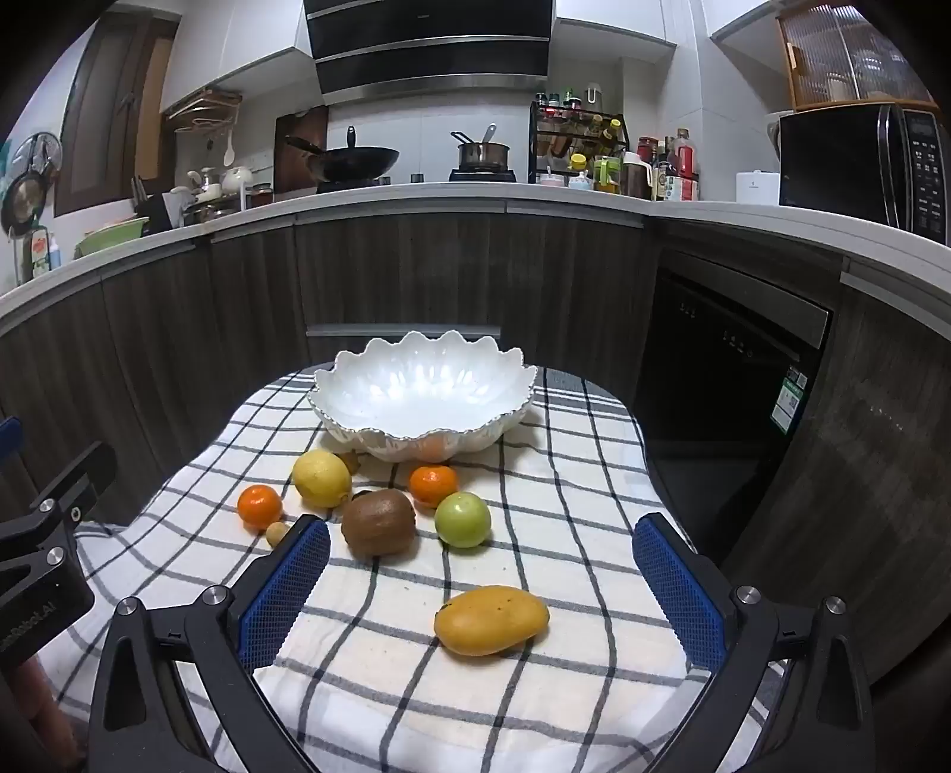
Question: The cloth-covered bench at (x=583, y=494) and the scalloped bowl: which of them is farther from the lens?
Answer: I think the scalloped bowl.

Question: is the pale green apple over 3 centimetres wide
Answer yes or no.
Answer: Yes

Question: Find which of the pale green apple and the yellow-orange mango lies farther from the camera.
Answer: Farther: the pale green apple

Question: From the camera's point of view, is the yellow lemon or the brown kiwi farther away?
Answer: The yellow lemon sits farther back.

